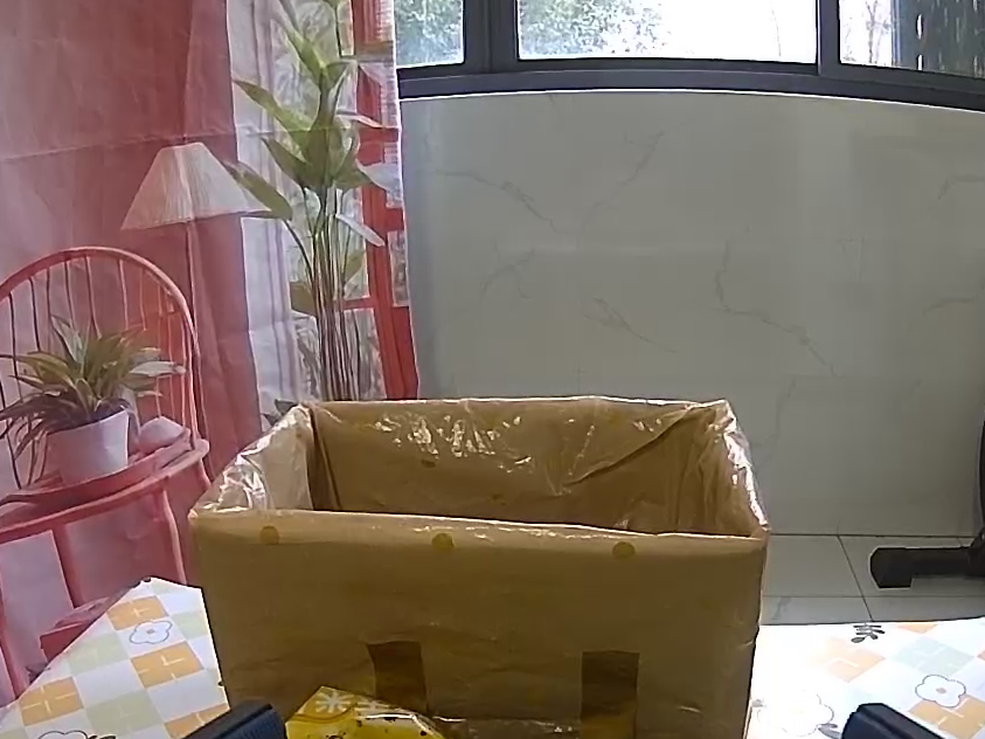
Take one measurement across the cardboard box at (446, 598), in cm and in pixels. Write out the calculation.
Real span ~ 31.2 cm
Opposite edges: (201, 587), (757, 612)
Span in the image = sqrt((757 - 201)**2 + (612 - 587)**2) = 557 px
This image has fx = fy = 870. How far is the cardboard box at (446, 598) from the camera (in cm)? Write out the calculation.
Distance from the camera = focal length * real span / span in the image = 870 * 31.2 / 557 = 48.7 cm
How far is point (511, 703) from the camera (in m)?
0.48
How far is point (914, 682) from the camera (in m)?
0.69
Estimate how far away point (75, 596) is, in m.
1.25
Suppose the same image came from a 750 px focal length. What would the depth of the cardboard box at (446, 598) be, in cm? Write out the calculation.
Distance from the camera = focal length * real span / span in the image = 750 * 31.2 / 557 = 42.0 cm
